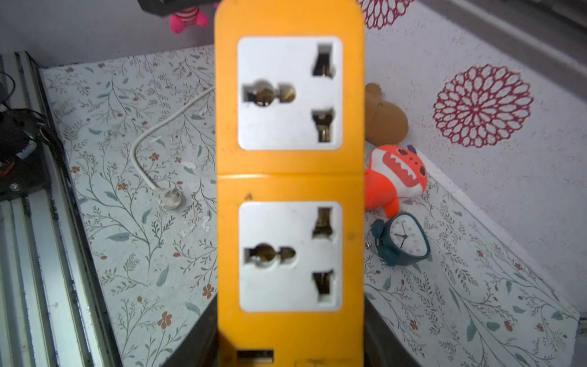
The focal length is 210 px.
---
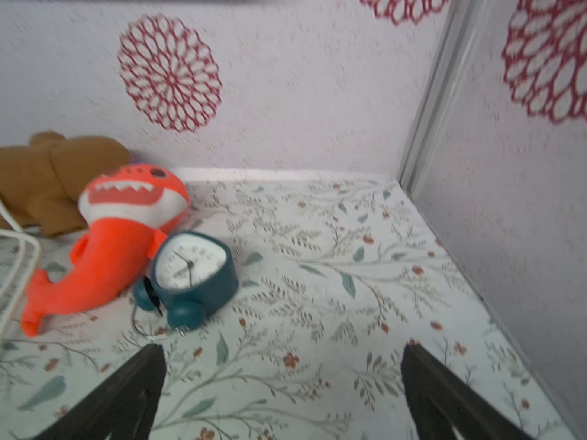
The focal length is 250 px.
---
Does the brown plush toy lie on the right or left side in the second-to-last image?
Right.
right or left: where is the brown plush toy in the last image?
Left.
